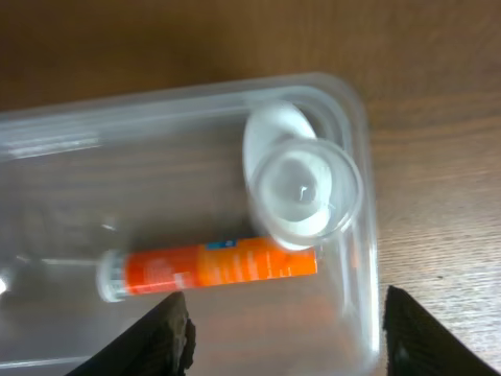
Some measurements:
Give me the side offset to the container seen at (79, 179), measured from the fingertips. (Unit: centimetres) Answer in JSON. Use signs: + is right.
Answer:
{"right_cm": -13.8}
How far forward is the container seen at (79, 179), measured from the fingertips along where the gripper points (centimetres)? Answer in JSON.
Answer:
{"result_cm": 14.7}
